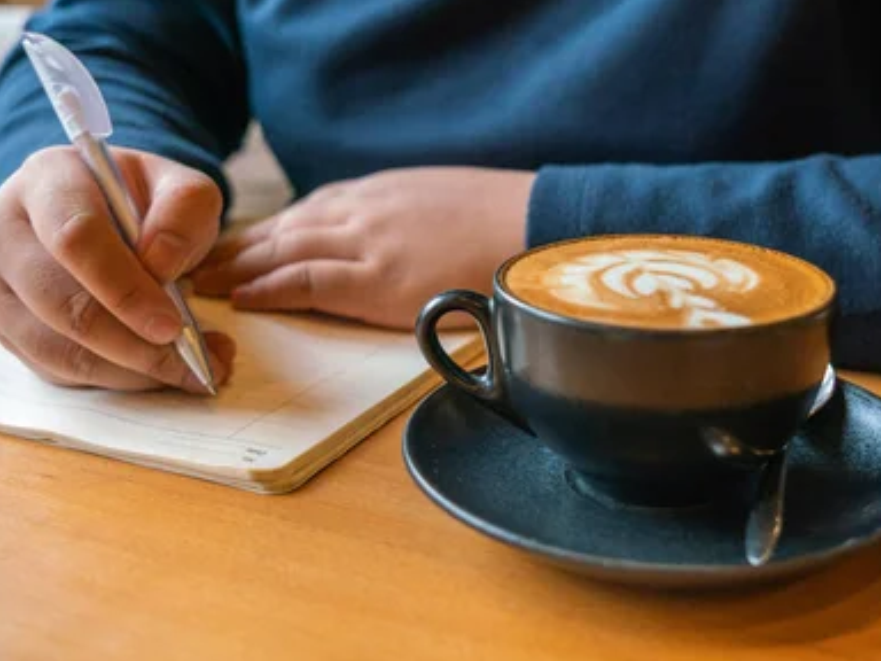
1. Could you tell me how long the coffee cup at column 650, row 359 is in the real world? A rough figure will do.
0.11 m
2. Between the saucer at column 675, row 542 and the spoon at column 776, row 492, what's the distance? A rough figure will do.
0.04 m
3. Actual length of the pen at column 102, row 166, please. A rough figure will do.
0.14 m
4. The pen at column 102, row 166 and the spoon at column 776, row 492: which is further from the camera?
The pen
